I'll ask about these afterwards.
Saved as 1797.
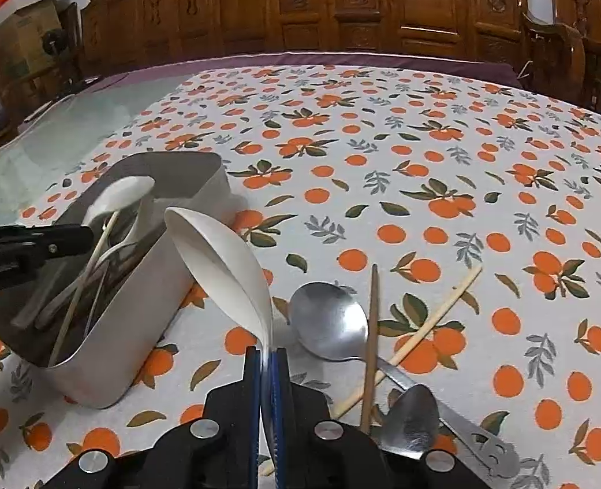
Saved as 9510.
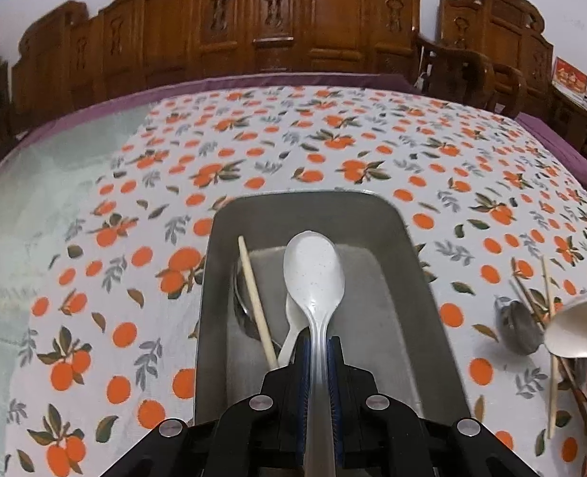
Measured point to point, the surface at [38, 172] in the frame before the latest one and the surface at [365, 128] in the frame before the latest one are 0.529 meters apart.
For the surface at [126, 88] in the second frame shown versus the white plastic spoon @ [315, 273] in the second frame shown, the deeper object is the surface at [126, 88] in the second frame shown.
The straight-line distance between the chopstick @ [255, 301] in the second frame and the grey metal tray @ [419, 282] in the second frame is 0.097 meters.
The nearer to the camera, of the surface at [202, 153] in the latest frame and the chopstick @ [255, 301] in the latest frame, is the chopstick @ [255, 301] in the latest frame.
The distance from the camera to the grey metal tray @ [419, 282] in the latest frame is 0.156 meters.
